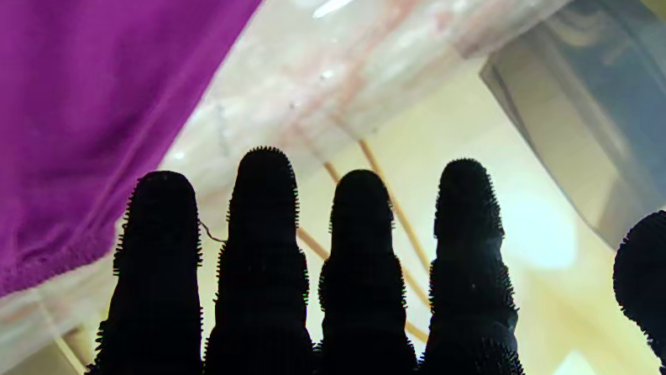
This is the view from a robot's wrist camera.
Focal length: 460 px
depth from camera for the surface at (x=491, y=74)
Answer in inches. around 29.1 inches
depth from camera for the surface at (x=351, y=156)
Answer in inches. around 25.8 inches
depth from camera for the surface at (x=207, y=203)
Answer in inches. around 17.3 inches
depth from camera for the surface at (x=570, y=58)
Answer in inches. around 30.7 inches
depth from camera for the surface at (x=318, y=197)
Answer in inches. around 25.0 inches
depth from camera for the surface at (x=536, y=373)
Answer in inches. around 25.1 inches
